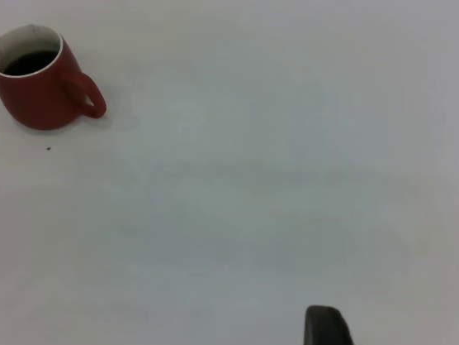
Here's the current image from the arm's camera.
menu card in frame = NO
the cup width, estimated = 82 millimeters
